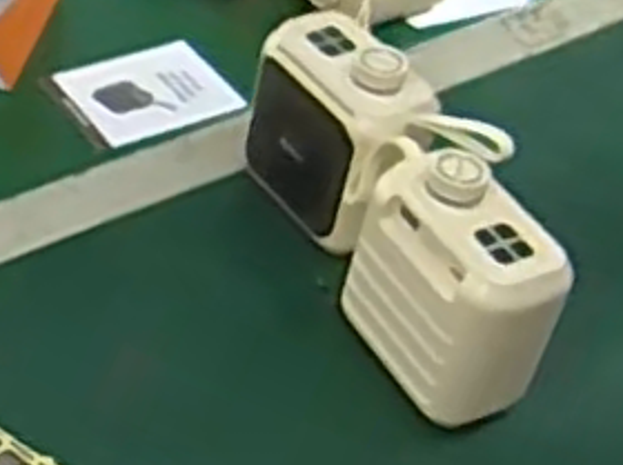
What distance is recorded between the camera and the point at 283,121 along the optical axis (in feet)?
2.106

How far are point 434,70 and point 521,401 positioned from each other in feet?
0.862

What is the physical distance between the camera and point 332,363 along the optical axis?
0.607 meters

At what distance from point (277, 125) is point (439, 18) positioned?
0.241 m

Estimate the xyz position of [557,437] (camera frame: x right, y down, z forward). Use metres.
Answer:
(0.108, 0.090, 0.589)

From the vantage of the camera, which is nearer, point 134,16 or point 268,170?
point 268,170

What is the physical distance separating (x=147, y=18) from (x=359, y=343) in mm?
298

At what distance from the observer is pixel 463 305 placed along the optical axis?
0.532 metres

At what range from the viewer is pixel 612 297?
2.138ft

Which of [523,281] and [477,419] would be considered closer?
[523,281]

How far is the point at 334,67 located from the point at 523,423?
184mm

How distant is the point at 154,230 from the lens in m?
0.631

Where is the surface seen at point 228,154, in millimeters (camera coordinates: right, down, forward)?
(-45, -42, 689)

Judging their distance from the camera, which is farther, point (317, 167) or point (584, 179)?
point (584, 179)

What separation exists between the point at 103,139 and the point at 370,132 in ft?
0.583

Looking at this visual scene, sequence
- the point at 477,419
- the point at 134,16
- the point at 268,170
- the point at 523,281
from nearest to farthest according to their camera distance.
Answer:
1. the point at 523,281
2. the point at 477,419
3. the point at 268,170
4. the point at 134,16

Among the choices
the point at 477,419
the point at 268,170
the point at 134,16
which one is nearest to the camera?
the point at 477,419

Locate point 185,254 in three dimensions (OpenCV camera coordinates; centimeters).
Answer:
(-6.1, 1.1, 62.7)

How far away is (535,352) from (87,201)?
23.3 centimetres

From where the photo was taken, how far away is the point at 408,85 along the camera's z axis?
2.007ft

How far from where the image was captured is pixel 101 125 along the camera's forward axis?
27.74 inches

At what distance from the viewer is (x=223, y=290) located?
62.1cm

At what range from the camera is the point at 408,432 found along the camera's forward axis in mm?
586
